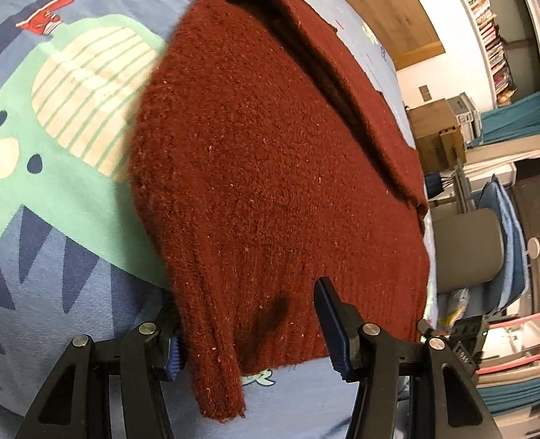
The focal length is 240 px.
In three-dimensional space, how far apart are the point at (418, 145) and the point at (457, 243)?
=> 1.03 meters
Which is farther away in this picture, the point at (390, 54) or the point at (137, 359)?
=> The point at (390, 54)
Camera-to-point at (391, 377) range?
=> 0.05 meters
What's the camera's distance to the point at (457, 243)?
=> 1.01 meters
Between the point at (391, 377) and the point at (450, 177), how far is it?
=> 2.27 meters
Compute the depth of the point at (434, 136) in camera coordinates.
=> 1.55 meters
Is the gap between the camera and the point at (450, 177) smaller than 4 meters? True or false?
=> True
From the camera's point of view, is the point at (418, 145) more than 3 meters away? True or false?
=> False
